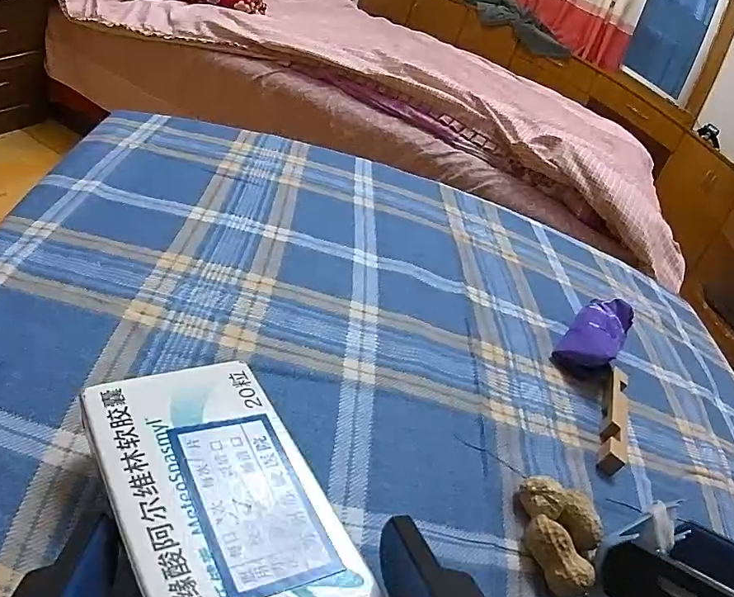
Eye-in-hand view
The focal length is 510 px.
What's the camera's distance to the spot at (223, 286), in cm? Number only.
20.8
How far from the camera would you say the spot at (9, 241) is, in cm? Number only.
18.5
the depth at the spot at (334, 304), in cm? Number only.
22.4
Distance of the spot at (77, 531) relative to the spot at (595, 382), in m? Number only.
0.257
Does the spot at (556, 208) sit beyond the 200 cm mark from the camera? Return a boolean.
False
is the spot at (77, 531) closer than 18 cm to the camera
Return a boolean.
True
